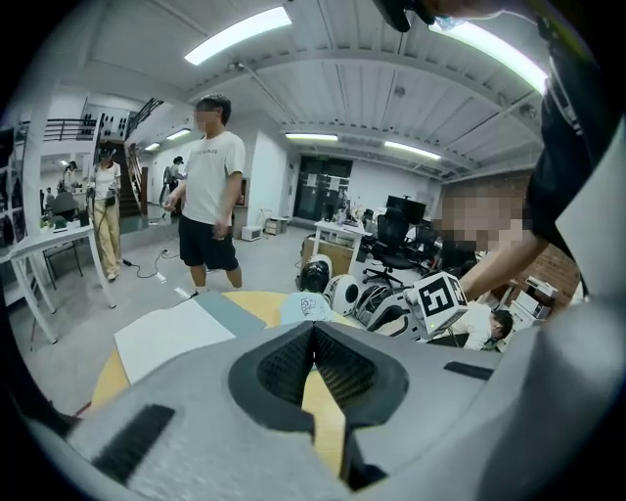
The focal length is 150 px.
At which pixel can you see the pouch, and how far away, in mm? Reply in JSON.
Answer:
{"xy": [304, 307], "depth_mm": 344}

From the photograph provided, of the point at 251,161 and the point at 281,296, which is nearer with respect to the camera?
the point at 281,296

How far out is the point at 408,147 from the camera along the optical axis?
237.7cm

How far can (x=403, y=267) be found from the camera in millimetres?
1857

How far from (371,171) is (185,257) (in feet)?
17.029

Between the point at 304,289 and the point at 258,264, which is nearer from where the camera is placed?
the point at 304,289

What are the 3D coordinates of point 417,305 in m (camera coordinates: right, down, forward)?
(0.188, 0.104, 0.224)

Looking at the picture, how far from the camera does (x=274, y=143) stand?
3311mm

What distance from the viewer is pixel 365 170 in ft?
14.440

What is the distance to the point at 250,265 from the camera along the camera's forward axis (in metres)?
2.094

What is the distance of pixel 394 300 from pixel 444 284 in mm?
115

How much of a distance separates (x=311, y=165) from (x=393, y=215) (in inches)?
151.94

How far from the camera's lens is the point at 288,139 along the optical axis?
151.89 inches

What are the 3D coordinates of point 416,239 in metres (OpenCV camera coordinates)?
(2.384, -0.212, 3.000)

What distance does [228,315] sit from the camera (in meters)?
0.323

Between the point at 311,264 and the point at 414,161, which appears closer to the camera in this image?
the point at 311,264

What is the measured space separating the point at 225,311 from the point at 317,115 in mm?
3898

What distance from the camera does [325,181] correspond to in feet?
15.942
